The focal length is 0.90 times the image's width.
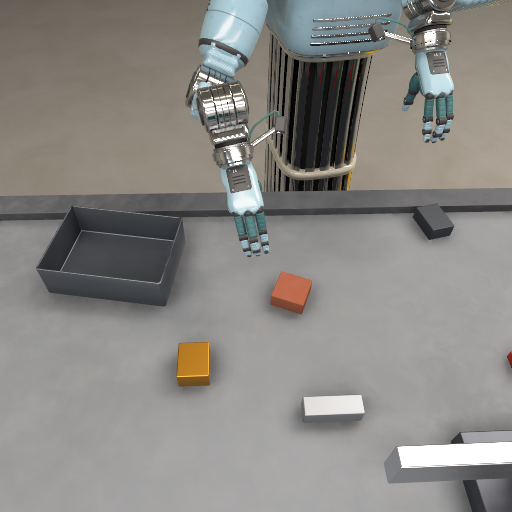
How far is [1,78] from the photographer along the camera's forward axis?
9.686 feet

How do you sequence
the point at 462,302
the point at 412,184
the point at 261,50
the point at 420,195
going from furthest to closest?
the point at 261,50 > the point at 412,184 > the point at 420,195 > the point at 462,302

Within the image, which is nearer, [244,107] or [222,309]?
[244,107]

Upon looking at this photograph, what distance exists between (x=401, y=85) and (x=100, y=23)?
2.272 m

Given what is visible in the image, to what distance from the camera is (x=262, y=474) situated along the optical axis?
0.649 m

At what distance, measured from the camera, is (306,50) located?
3.572 ft

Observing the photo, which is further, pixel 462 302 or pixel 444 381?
pixel 462 302

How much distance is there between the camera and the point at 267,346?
0.781m

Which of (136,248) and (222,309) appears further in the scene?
(136,248)

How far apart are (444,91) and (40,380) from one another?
0.807m

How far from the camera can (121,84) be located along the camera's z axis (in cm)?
293.4

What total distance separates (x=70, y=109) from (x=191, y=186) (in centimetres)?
102.5

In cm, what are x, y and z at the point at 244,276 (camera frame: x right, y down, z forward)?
(-2.2, 3.9, 87.7)

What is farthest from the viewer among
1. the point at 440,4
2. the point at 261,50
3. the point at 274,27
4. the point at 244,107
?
the point at 261,50

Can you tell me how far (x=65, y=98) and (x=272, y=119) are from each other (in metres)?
1.914

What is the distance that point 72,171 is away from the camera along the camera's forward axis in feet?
7.787

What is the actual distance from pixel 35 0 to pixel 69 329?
12.997ft

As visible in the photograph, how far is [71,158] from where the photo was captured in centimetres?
244.2

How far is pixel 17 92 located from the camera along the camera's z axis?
2.849 metres

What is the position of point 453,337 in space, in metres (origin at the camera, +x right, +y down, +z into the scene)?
(0.341, 0.141, 0.799)

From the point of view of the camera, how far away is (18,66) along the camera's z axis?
120.28 inches

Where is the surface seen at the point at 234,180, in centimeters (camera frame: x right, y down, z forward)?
(-3.3, -11.6, 71.0)

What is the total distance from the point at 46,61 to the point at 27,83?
0.946 feet
